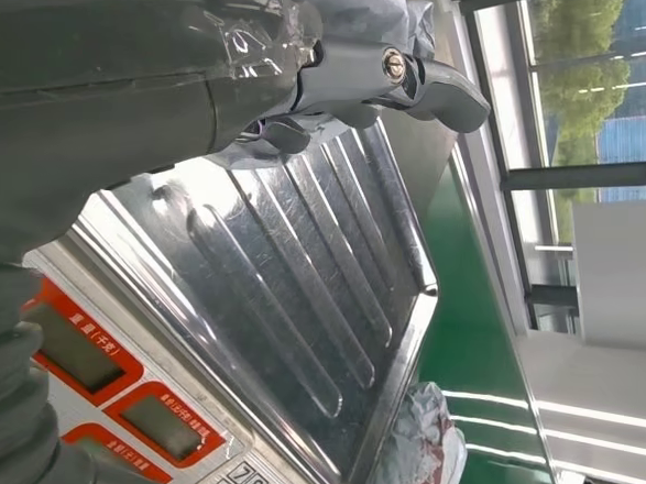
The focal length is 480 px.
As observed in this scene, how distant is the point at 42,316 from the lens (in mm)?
197

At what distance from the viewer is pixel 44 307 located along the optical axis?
0.196 meters

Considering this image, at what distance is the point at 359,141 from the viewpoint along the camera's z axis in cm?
37.4

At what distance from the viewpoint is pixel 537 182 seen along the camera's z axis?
277.6 cm

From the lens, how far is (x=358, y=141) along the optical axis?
1.222 feet
